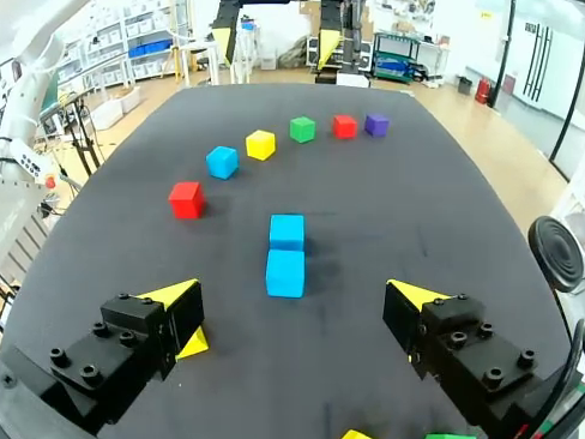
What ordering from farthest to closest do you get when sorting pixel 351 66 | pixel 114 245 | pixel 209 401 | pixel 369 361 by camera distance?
pixel 351 66 → pixel 114 245 → pixel 369 361 → pixel 209 401

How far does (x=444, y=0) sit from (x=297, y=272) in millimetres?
5317

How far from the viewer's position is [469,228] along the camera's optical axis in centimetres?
26.4

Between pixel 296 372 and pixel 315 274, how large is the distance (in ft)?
0.307

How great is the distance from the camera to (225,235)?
0.859 ft

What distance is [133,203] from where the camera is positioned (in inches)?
11.51

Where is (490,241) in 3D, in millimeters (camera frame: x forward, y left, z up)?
(247, -249, -35)

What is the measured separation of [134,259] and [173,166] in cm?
17.2

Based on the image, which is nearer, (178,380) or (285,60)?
(178,380)

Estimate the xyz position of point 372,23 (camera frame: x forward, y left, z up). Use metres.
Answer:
(2.908, -1.226, 3.011)

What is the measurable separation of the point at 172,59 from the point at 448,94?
479.5cm

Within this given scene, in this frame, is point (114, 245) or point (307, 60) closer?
point (114, 245)

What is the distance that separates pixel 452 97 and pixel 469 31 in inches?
71.14

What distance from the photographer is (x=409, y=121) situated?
46.9 centimetres

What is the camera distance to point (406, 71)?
331.9cm

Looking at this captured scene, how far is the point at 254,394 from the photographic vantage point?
0.155 metres

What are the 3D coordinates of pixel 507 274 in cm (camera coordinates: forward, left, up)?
(21.2, -24.9, -7.2)

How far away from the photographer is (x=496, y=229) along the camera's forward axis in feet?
0.850

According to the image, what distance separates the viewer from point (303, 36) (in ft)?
10.772

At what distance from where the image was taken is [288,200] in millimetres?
300

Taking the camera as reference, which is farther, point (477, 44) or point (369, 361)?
point (477, 44)

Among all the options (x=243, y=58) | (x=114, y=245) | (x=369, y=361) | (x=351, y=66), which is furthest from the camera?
(x=243, y=58)

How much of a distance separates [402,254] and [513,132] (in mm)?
3845
